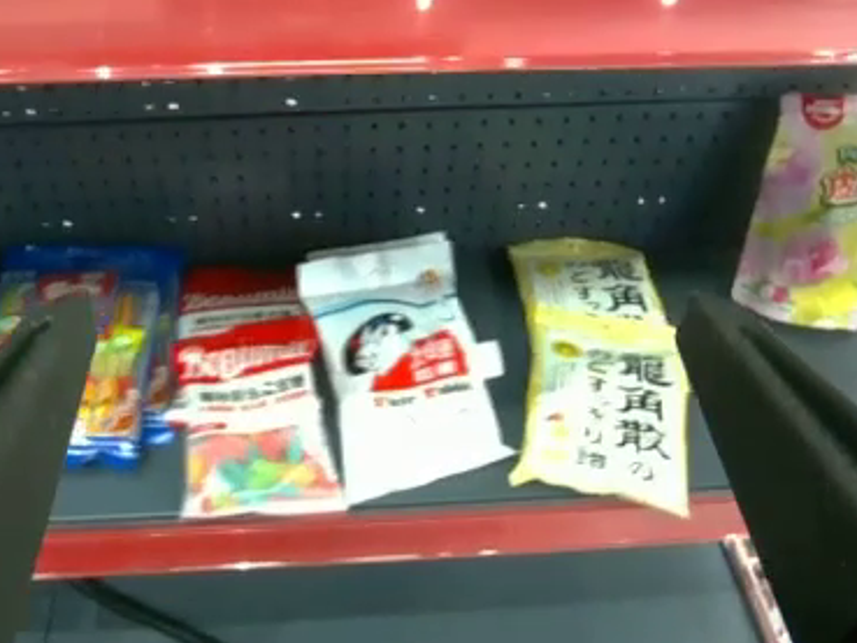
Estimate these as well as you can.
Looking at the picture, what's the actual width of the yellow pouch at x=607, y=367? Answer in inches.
about 5.0 in
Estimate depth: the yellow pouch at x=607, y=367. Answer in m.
about 0.660 m
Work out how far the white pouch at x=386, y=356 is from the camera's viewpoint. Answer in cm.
about 64.2 cm
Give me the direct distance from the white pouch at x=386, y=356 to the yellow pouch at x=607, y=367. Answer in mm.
about 192 mm
